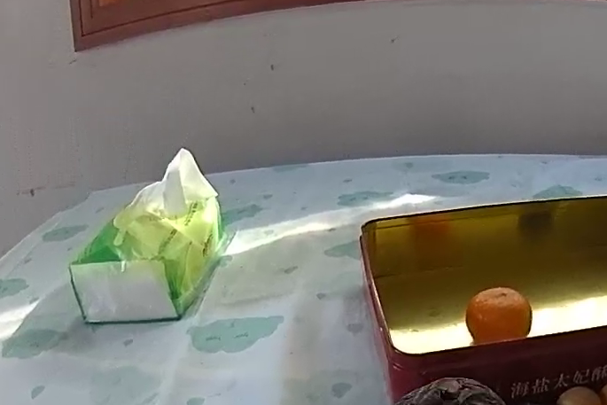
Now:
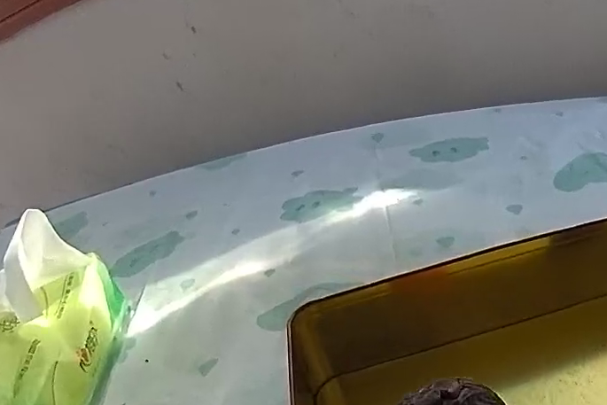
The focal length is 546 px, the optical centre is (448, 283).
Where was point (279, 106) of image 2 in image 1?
[331, 139]
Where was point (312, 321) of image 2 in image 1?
[373, 232]
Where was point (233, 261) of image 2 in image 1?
[303, 223]
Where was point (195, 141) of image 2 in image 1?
[258, 156]
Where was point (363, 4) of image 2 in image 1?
[407, 68]
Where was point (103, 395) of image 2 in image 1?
[208, 281]
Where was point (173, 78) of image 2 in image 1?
[249, 102]
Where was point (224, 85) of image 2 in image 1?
[290, 115]
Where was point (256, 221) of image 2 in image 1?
[319, 203]
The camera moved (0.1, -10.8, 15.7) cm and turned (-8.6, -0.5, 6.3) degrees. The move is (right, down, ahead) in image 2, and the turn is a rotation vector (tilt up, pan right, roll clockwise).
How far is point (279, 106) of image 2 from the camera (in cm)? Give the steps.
In image 1: (331, 139)
Lens distortion: too large to triangulate
Depth ~ 61.9 cm
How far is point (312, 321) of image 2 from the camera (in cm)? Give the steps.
In image 1: (373, 232)
Lens distortion: small
With the camera's turn undone = (373, 232) rotated by (8.6, 0.5, -6.3) degrees = (366, 156)
Disparity in y = 156 - 321 = -165 px
Pixels from centre = 156 - 283 = -127 px
Depth = (focal length * move down - pixels from centre * move ahead) / disparity = (546 * (-10.8) - (-127) * 15.7) / (-165) = (-5896.8 - (-1993.9)) / (-165) = -3902.9 / (-165) = 23.7 cm
